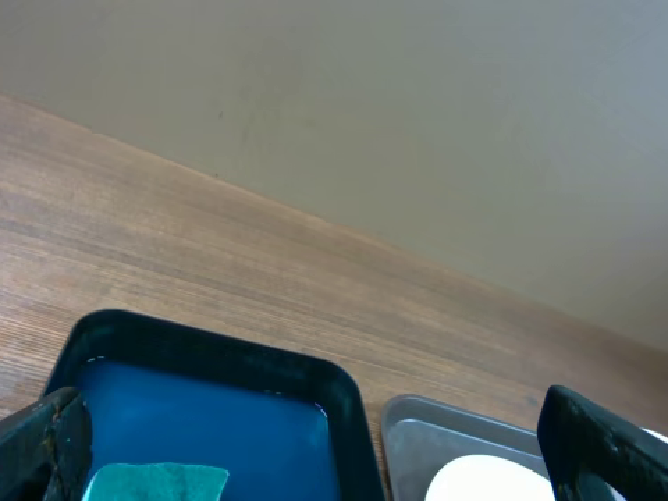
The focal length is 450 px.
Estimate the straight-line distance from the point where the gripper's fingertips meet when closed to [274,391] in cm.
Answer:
24.1

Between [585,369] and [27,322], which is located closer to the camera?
[27,322]

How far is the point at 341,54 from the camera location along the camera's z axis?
1.737ft

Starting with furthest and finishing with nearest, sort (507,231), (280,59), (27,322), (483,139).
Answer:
(507,231) → (483,139) → (280,59) → (27,322)

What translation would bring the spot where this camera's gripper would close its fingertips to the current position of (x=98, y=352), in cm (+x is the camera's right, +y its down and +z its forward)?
(-14.3, 3.0, 18.1)

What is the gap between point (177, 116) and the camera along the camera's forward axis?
1.820 feet

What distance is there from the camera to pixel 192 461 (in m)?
0.258

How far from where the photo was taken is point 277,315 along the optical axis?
0.414m

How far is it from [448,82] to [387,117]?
83mm

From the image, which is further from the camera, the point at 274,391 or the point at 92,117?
the point at 92,117

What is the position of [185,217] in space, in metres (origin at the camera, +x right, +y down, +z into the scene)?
(-0.161, -0.035, 0.484)

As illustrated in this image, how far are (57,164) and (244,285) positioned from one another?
238 mm

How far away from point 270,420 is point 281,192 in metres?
0.368

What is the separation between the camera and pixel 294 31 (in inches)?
20.19

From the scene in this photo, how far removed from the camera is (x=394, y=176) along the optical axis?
614 millimetres

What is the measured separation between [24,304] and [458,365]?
0.397 m

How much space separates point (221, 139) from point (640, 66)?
0.521 meters

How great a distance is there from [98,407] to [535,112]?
57.2 centimetres

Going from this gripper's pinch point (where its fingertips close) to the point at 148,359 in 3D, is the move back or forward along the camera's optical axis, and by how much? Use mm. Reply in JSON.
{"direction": "forward", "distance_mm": 195}

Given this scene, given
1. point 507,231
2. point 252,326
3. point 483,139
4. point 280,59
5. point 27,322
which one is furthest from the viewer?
point 507,231

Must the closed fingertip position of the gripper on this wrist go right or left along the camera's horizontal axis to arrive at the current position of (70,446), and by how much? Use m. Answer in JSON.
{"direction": "left", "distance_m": 0.047}

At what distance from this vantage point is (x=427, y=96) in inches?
22.07

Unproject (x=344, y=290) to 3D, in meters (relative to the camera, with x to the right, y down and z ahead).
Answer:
(0.011, 0.044, 0.505)

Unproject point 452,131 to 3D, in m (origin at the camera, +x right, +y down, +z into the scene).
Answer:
(0.152, -0.153, 0.586)

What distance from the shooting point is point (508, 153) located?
606mm

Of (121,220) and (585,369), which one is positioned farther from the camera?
(585,369)

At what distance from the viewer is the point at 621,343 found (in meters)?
0.761
